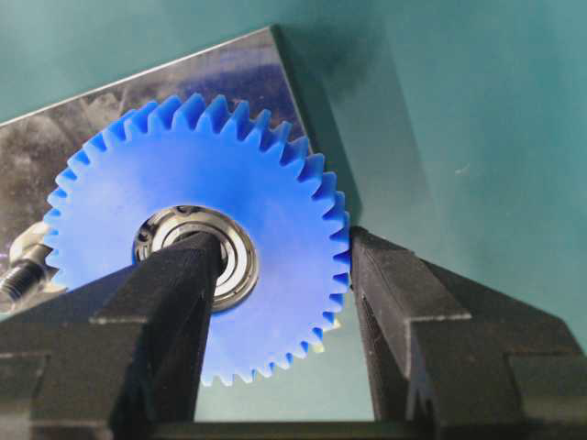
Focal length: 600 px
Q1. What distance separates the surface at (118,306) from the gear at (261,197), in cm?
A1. Around 6 centimeters.

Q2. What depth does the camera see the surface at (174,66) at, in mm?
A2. Around 218 millimeters.

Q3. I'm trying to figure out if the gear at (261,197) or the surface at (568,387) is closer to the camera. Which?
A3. The surface at (568,387).

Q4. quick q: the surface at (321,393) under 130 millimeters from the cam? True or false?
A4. False.

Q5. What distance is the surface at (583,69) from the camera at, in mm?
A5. Around 230 millimeters.

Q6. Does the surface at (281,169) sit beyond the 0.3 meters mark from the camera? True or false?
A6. False.

